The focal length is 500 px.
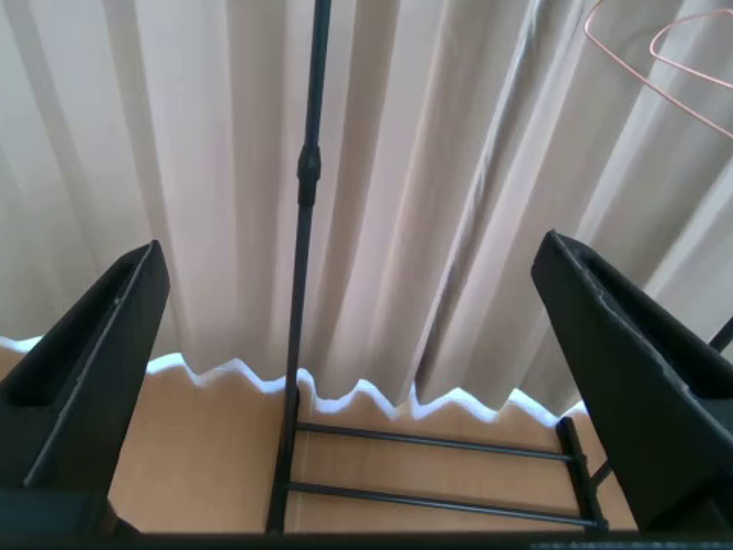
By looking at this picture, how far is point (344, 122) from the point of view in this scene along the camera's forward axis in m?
0.893

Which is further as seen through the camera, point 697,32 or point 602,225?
point 602,225

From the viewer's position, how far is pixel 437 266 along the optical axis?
1049 millimetres

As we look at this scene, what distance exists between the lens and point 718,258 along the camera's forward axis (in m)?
1.097

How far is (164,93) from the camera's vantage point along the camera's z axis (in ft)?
2.754

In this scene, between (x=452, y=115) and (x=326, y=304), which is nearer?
(x=452, y=115)

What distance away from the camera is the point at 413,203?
1010 millimetres

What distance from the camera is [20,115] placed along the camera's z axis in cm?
88.8

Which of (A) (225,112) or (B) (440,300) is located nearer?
(A) (225,112)

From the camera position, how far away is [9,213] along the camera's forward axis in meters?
1.043

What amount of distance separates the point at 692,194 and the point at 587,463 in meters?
0.735

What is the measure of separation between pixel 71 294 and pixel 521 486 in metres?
1.231

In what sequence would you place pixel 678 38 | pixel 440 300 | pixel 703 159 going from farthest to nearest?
pixel 440 300 → pixel 703 159 → pixel 678 38

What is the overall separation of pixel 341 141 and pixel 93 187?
52.8 cm

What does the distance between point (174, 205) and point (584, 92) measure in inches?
30.48

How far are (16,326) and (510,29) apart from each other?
4.581ft

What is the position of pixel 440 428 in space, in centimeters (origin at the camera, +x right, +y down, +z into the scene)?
(19.3, 40.8, 136.1)

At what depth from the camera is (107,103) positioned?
2.855 ft

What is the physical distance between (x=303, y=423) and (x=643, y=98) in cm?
101.0

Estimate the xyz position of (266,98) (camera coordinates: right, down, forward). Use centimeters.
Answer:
(-17.5, -30.8, 85.7)

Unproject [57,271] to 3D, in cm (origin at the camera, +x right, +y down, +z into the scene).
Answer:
(-76.1, -1.0, 115.8)

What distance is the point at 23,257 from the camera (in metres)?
1.131

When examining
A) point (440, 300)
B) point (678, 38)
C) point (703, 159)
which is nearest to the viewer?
point (678, 38)
